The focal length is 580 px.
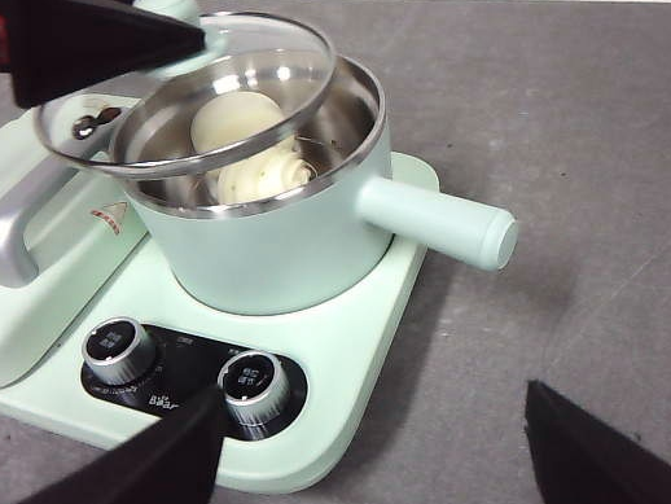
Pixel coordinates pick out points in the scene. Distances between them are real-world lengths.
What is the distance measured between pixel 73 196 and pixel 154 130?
0.237 ft

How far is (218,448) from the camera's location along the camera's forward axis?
0.118 meters

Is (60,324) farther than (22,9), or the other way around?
(60,324)

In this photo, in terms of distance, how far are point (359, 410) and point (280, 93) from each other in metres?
0.203

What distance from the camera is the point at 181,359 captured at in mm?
332

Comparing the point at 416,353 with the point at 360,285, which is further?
the point at 416,353

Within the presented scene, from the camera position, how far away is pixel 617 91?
0.535 meters

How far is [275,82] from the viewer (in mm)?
376

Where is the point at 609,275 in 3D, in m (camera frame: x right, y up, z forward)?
(0.188, -0.016, 0.392)

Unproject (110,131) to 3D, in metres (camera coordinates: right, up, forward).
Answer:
(-0.141, 0.076, 0.382)

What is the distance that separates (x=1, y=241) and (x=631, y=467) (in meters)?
0.338

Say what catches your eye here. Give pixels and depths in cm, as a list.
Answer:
- pot [279,258]: 31.3 cm

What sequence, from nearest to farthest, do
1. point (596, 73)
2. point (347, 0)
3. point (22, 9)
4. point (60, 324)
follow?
1. point (22, 9)
2. point (60, 324)
3. point (596, 73)
4. point (347, 0)

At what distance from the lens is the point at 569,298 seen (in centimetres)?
38.4

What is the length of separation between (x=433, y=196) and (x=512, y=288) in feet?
0.443

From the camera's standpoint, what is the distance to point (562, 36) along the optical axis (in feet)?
2.031

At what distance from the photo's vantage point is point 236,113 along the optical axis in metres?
0.375

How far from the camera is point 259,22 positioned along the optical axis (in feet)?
1.150
